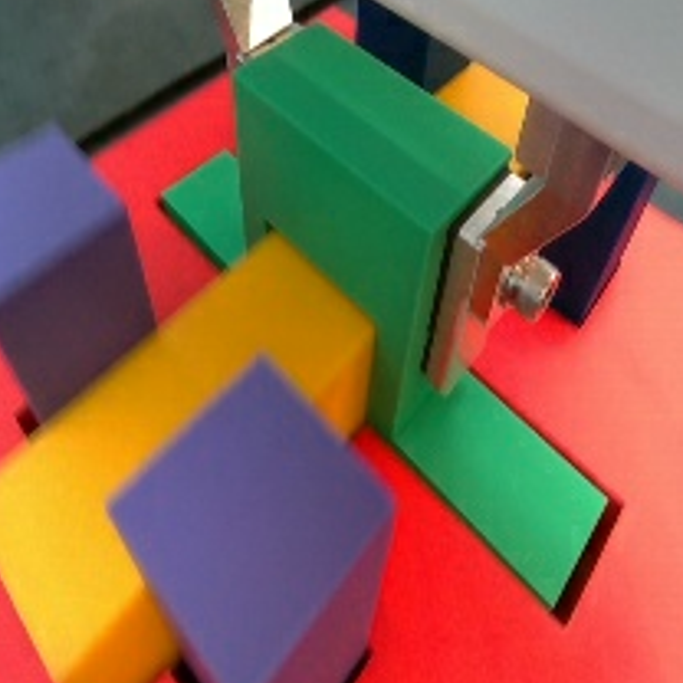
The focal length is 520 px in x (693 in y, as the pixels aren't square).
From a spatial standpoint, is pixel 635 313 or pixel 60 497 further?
pixel 635 313

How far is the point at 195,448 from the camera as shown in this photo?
75mm

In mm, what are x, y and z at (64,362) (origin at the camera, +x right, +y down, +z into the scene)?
(-58, 3, 105)

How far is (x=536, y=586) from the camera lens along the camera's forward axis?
0.398ft

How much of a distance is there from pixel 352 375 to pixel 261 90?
5.4cm

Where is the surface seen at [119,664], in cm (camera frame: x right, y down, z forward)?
(-4.2, 4.6, 9.4)

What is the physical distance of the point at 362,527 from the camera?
0.070 m

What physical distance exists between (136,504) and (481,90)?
0.497 feet

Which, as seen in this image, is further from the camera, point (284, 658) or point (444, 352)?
point (444, 352)

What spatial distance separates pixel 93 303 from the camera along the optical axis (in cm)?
10.5

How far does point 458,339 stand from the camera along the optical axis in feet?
0.379

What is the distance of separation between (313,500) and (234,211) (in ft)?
0.409

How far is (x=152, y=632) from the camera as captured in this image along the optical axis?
0.099 m

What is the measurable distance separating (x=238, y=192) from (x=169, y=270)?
0.117ft

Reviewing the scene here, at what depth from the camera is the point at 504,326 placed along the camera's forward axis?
164mm

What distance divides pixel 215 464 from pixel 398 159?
2.44 inches

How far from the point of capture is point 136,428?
0.347 feet

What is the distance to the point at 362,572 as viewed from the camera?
0.074 m

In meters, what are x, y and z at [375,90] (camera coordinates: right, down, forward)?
(0.008, -0.043, 0.121)

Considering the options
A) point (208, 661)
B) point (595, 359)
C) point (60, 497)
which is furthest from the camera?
point (595, 359)

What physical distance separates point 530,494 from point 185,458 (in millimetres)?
92

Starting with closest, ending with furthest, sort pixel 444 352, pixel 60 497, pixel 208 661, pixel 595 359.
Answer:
pixel 208 661, pixel 60 497, pixel 444 352, pixel 595 359

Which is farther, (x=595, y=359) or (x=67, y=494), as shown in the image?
(x=595, y=359)
